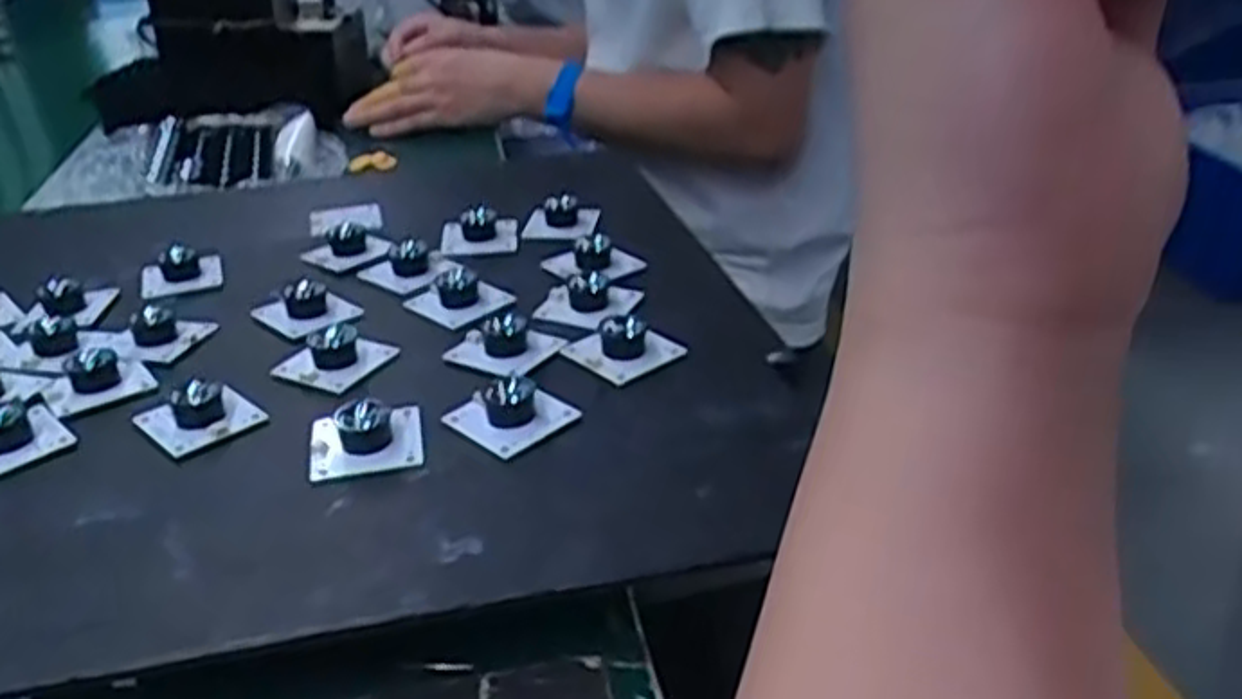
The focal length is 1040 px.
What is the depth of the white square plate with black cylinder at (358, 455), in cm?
42.5
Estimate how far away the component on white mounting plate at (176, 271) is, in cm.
58.6
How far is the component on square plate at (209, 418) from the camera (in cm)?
44.8
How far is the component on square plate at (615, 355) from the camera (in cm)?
48.8
